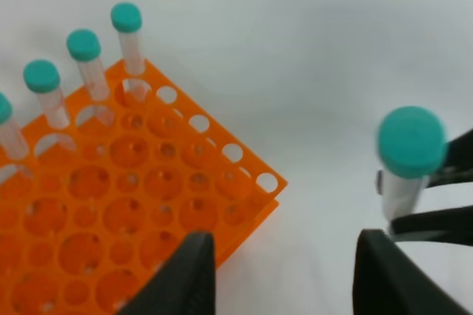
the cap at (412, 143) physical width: 0.8 inches.
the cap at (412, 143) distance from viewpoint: 5.9 inches.
